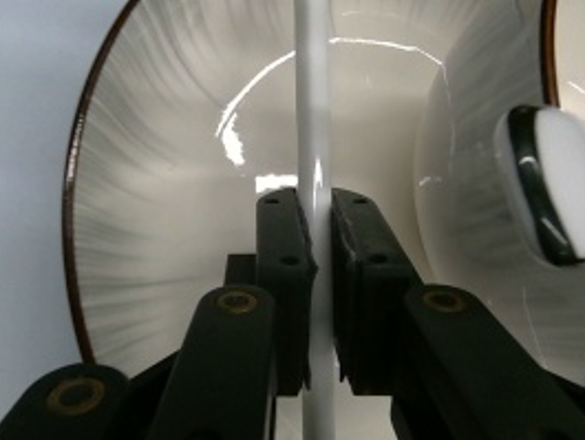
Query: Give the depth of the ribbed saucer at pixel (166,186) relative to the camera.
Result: It's roughly 111 millimetres from the lens.
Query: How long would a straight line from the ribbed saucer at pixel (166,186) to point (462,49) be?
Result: That's roughly 71 millimetres.
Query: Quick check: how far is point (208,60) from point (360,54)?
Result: My estimate is 51 millimetres.
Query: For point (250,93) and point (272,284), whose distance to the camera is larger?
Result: Point (250,93).
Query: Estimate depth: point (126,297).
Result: About 94 millimetres.
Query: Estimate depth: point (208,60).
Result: It's roughly 120 millimetres from the lens.
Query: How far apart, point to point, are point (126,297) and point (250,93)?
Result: About 64 millimetres apart.
